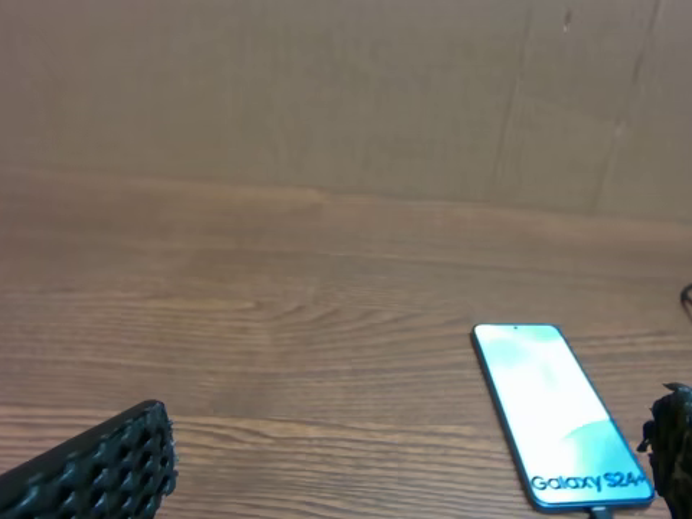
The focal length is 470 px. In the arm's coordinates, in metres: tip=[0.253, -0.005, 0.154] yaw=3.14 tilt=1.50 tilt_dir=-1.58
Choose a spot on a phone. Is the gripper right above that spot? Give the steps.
Phone: at (578, 467)
Where the gripper would land: below the picture
Error right in the picture ≈ 0.127 m
Error up in the picture ≈ 0.113 m
Picture right, in the arm's axes = (cos(yaw), sin(yaw)) = (cos(3.14), sin(3.14)) = (-1.000, 0.002)
Picture up, in the arm's axes = (-sin(yaw), cos(yaw)) = (-0.002, -1.000)
Move = error right × picture right + error up × picture up = 0.127 × (-1.000, 0.002) + 0.113 × (-0.002, -1.000) = (-0.127, -0.113) m
Goal = tip + move = (0.253, -0.005) + (-0.127, -0.113) = (0.126, -0.118) m
Length of the move = √((-0.127)² + (-0.113)²) = 0.170 m
Lined up (within 0.02 m)? 0.170 ≥ 0.02, so no
